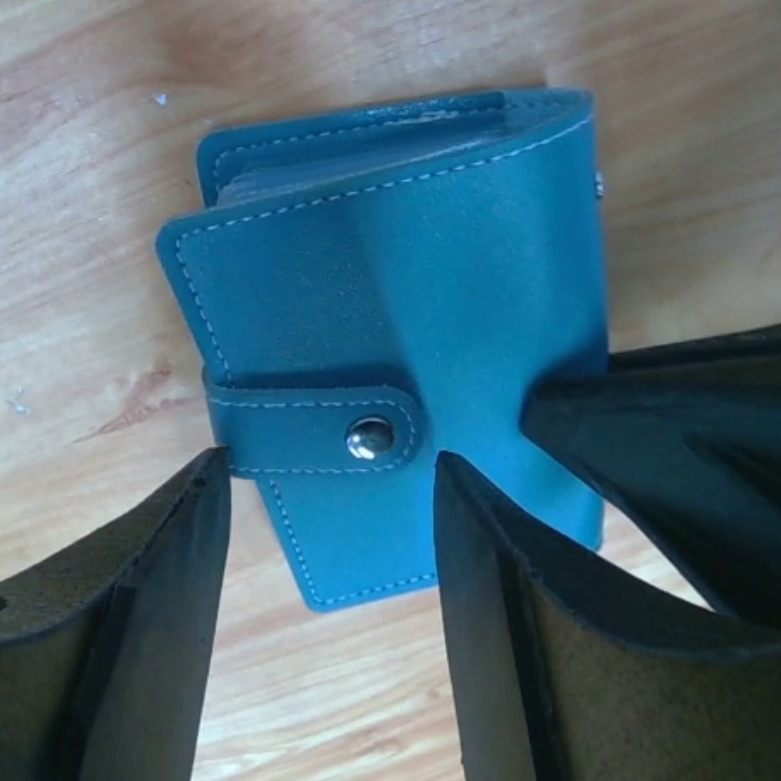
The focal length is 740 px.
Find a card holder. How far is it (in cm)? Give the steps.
Location: (386, 271)
Edges: (204, 381), (605, 318)
Size in the image = sqrt((605 - 204)^2 + (381 - 318)^2) = 406 px
Physical size: about 7.9 cm
Distance = focal length * physical size / size in the image = 740 * 7.9 / 406 = 14.4 cm
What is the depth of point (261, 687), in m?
0.213
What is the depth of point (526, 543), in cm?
9.6
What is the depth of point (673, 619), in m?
0.071
